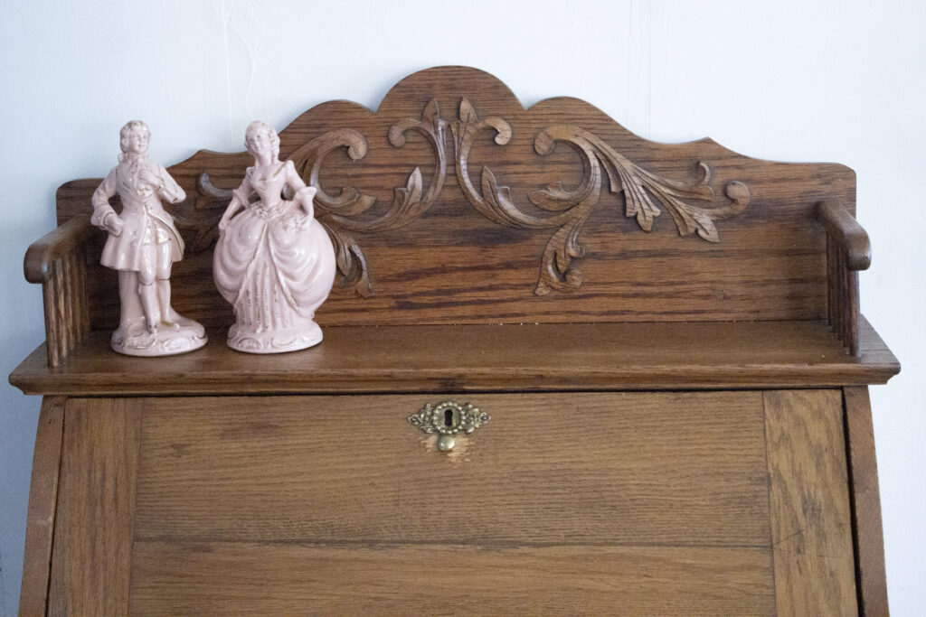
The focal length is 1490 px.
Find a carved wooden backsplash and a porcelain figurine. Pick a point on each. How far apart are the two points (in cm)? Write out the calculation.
Carved wooden backsplash: at (519, 217), depth: about 137.1 cm
Porcelain figurine: at (143, 249), depth: about 129.7 cm
Gap across the image: about 33.4 cm
Depth gap = 137.1 - 129.7 = 7.4 cm
Distance = sqrt(gap across the image^2 + depth gap^2) = sqrt(33.4^2 + 7.4^2) = 34.2 cm
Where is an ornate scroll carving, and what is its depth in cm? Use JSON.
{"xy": [497, 195], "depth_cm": 137.0}
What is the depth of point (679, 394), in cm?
126.4
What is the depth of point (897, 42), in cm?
135.7
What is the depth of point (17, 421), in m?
1.464
